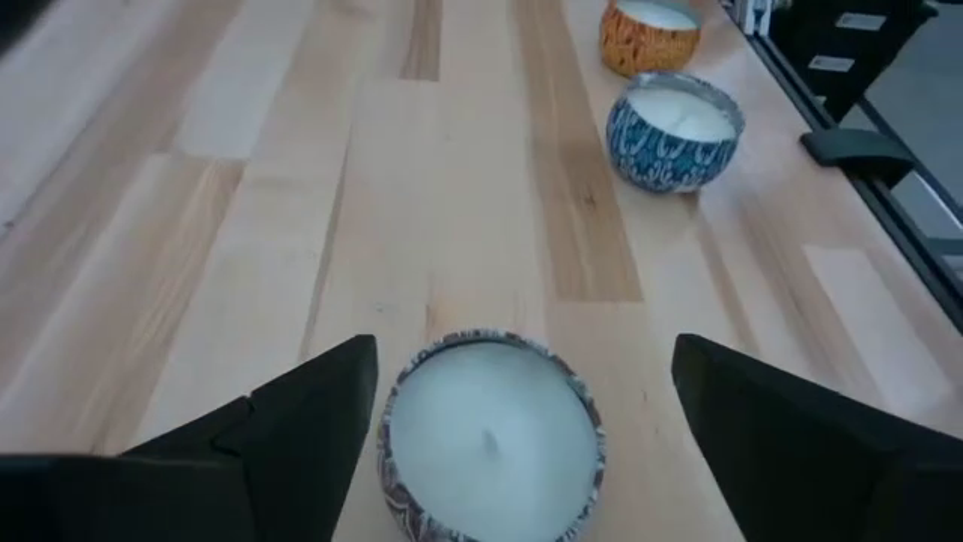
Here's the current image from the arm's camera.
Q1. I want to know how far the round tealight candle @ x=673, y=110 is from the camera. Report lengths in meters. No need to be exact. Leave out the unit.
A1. 0.23

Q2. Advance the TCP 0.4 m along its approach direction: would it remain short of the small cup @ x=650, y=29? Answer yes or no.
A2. No

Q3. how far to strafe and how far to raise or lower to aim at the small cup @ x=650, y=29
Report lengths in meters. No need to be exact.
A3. right by 0.08 and up by 0.09

